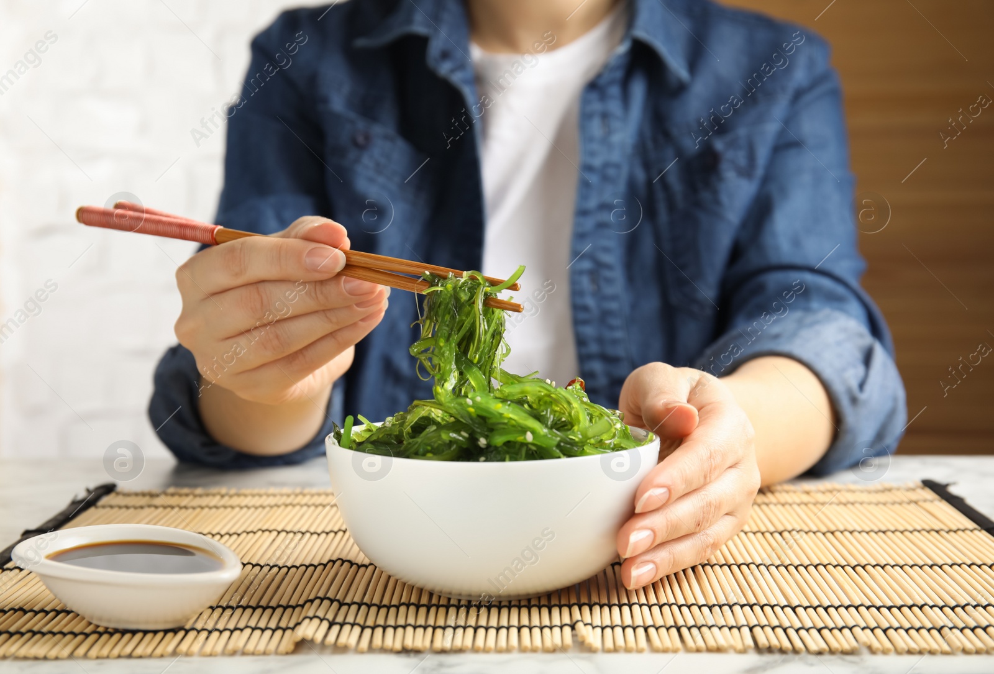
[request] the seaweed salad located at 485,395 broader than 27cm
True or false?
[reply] false
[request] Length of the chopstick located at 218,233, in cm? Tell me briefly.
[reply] Looks like 23.2cm.
